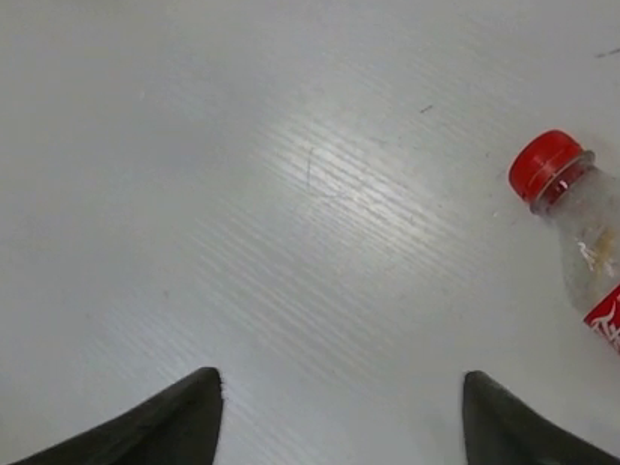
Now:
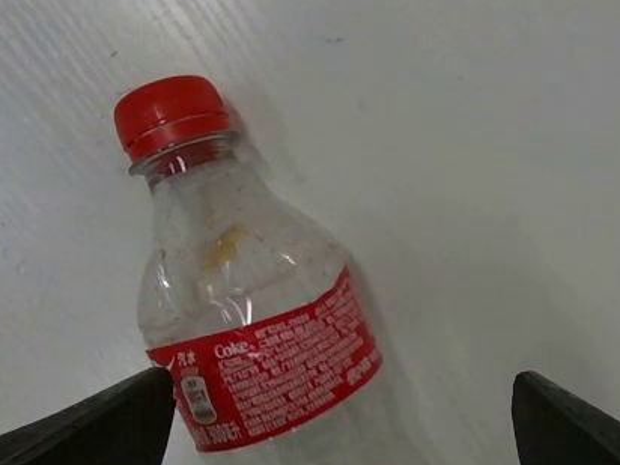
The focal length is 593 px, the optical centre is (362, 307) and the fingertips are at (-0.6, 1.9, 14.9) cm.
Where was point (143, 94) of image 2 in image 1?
[525, 153]
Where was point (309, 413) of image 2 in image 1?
out of view
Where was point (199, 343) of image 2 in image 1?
out of view
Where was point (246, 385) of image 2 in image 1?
out of view
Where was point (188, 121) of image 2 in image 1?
[558, 155]
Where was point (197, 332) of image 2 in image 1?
out of view
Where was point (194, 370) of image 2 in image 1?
out of view
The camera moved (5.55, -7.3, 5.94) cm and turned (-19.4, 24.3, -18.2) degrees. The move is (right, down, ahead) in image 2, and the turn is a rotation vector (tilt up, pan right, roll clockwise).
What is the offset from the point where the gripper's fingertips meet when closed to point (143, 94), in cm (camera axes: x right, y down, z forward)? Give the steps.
Same point in image 1: (525, 153)
Lens distortion: small
With the camera's turn undone = (525, 153) rotated by (19.4, -24.3, 18.2) degrees = (354, -50)
Disparity in x = 354 - 143 = 211 px
Pixels from centre = 354 - 362 = -8 px
Depth = (focal length * move right - pixels from centre * move ahead) / disparity = (593 * 5.55 - (-8) * 5.94) / 211 = (3291.15 - (-47.52)) / 211 = 3338.67 / 211 = 15.8 cm
Right of the camera = (x - centre x) * depth / focal length = (143 - 362) * 15.8 / 593 = -5.8 cm
Down from the camera = (y - centre y) * depth / focal length = (94 - 307) * 15.8 / 593 = -5.7 cm
Offset = (right, down, depth) - fingertips = (-5.8, -5.7, 15.8) - (-0.6, 1.9, 14.9) = (-5.2, -7.6, 0.9) cm
Would the fingertips close on that exact spot? no
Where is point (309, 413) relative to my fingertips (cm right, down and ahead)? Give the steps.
Same point in image 1: out of view, so can't triangulate
Depth ≈ 14.8 cm
Right of the camera = (x - centre x) * depth / focal length = (309 - 362) * 14.8 / 593 = -1.3 cm
Down from the camera = (y - centre y) * depth / focal length = (413 - 307) * 14.8 / 593 = 2.6 cm
Offset = (right, down, depth) - fingertips = (-1.3, 2.6, 14.8) - (-0.6, 1.9, 14.9) = (-0.7, 0.7, -0.1) cm
Would the fingertips close on that exact spot? yes
